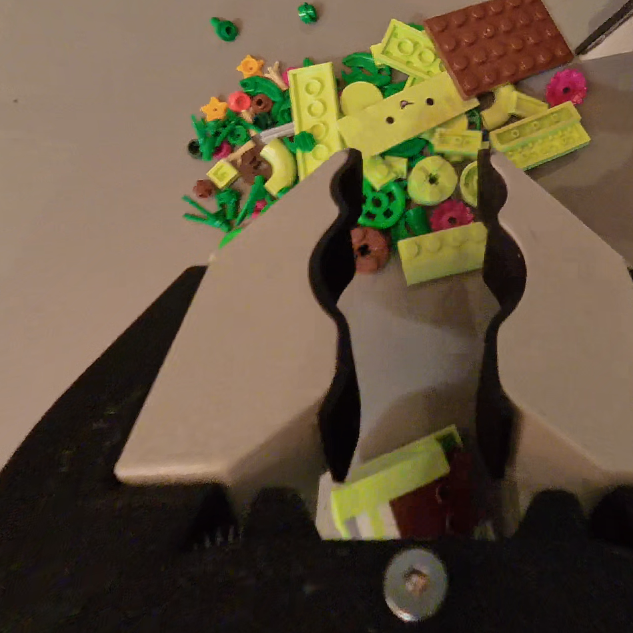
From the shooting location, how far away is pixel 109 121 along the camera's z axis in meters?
0.21

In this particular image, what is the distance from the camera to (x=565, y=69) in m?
0.17

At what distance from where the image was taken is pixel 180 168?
0.21m

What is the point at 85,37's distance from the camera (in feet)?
0.71

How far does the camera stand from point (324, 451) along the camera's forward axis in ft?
0.26

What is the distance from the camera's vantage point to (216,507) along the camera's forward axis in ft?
0.23
